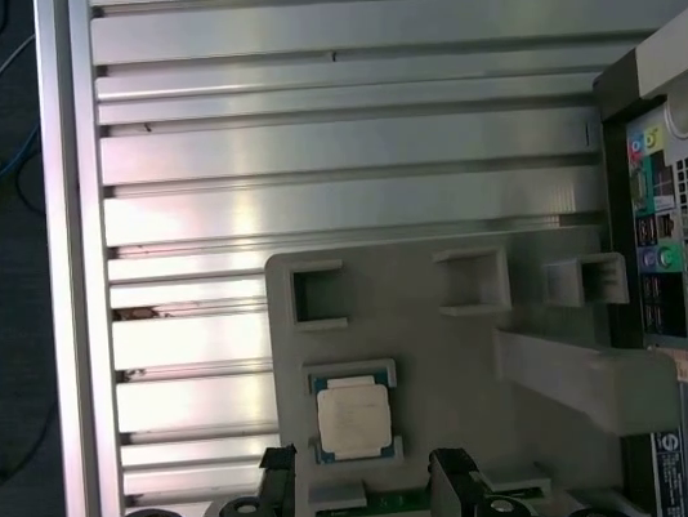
Input: So how far away from us is the slatted table at [308, 151] in this picture? Give it in cm. Digits only.
Output: 33.3
Input: Find the distance between the surface at [299, 92] and the camera. Give it in cm. Digits only.
Output: 33.5
Input: How far does the camera sit from the surface at [366, 455]? Give it in cm. Digits only.
Output: 30.5
Input: How far does the surface at [250, 312] lie from the point of view of this shot? Give it in cm. Digits only.
Output: 32.6
Input: Quick check: how far is the slatted table at [308, 151] from the surface at [144, 448]? Give it in cm. Digits only.
Output: 21.8
Input: What is the distance between the camera and the surface at [144, 448]? Give it in cm. Digits only.
Output: 31.9
